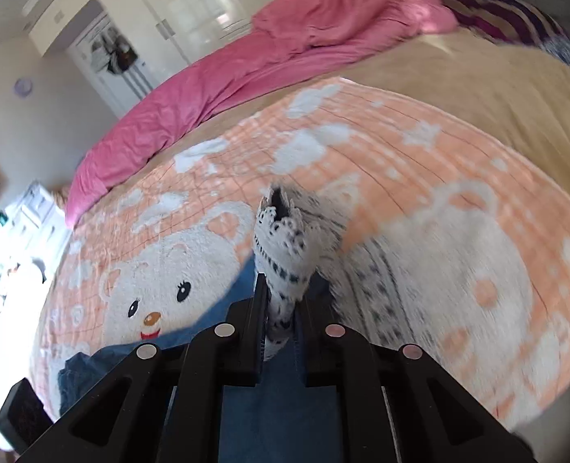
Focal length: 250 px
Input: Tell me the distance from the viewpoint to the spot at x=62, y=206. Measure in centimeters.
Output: roughly 125.8 cm
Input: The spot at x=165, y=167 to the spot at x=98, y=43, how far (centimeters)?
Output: roughly 326.3 cm
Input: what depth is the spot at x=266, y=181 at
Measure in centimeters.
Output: roughly 37.6 cm
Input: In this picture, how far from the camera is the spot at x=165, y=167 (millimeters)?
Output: roughly 585 mm
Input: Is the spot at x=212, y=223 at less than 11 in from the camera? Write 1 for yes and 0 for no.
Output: 0
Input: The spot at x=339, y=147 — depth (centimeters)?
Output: roughly 34.5 cm
